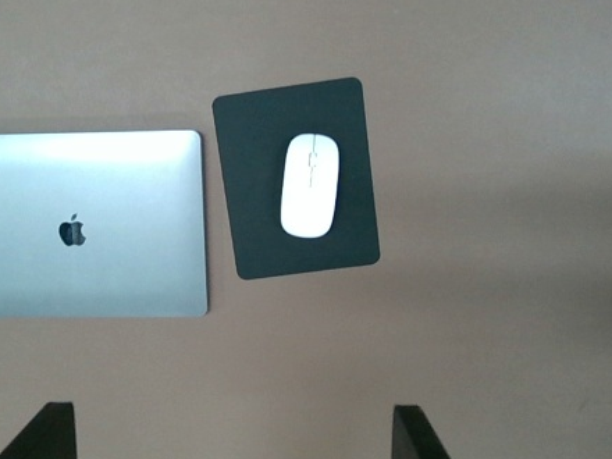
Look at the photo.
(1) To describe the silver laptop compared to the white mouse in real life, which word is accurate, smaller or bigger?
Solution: bigger
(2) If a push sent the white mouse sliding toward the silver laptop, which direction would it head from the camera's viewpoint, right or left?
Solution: left
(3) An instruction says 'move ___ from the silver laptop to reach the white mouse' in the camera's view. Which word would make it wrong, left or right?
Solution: left
